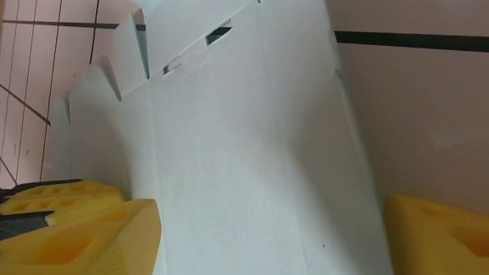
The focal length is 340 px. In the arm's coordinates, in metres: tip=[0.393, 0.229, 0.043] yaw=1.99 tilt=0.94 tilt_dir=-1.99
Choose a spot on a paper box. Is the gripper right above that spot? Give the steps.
Paper box: at (245, 137)
Going straight down, the gripper lands at: (317, 203)
Error right in the picture ≈ -0.035 m
Error up in the picture ≈ 0.022 m
Picture right, in the arm's axes = (cos(yaw), sin(yaw)) = (cos(1.99), sin(1.99)) = (-0.407, 0.913)
Picture up, in the arm's axes = (-sin(yaw), cos(yaw)) = (-0.913, -0.407)
Move = error right * picture right + error up * picture up = -0.035 * (-0.407, 0.913) + 0.022 * (-0.913, -0.407) = (-0.006, -0.041) m
New position = tip + move = (0.393, 0.229) + (-0.006, -0.041) = (0.387, 0.188) m
Length of the move = sqrt((-0.006)^2 + (-0.041)^2) = 0.041 m
Lined up (within 0.02 m)? 0.041 >= 0.02, so no
